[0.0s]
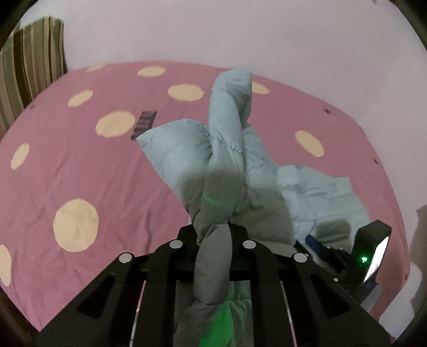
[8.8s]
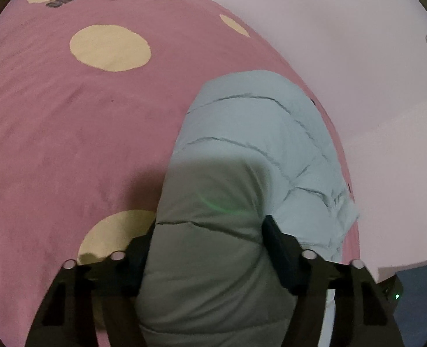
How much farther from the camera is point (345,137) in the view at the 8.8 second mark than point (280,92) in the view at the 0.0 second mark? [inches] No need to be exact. 8 inches
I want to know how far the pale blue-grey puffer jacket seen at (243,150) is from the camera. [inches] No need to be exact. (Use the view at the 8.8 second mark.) 5 inches
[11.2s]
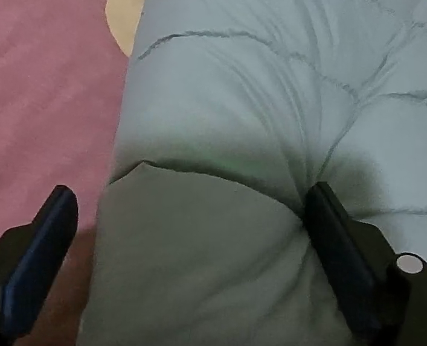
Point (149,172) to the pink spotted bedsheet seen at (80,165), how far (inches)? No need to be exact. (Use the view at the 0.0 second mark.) 6 inches
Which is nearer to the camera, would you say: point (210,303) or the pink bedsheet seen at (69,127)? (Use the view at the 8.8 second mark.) point (210,303)
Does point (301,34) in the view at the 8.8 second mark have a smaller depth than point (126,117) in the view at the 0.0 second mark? no
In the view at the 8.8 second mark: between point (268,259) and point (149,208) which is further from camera point (149,208)
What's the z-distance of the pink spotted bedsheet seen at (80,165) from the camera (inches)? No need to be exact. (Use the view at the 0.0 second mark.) 10 inches
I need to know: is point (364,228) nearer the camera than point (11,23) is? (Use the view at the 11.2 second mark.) yes
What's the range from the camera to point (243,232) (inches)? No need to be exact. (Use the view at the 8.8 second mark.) 3 inches
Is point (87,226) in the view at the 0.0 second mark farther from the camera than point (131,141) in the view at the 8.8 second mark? yes
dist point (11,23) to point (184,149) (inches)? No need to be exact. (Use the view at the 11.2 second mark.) 5 inches
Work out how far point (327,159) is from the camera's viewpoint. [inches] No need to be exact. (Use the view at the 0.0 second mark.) 15 inches
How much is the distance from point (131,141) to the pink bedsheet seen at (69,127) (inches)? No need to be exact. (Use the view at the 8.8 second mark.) 2 inches
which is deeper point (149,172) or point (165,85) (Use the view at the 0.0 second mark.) point (165,85)
